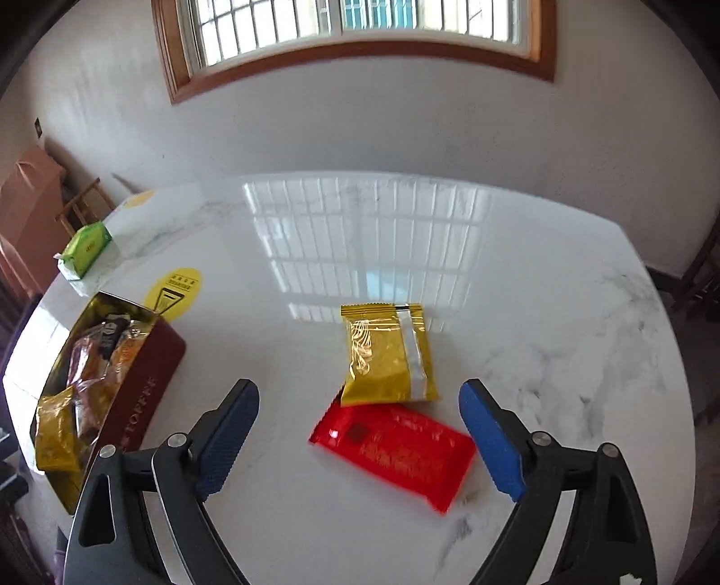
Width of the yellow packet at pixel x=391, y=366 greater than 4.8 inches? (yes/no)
No

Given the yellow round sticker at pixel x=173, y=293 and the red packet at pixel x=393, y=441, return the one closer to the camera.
The red packet

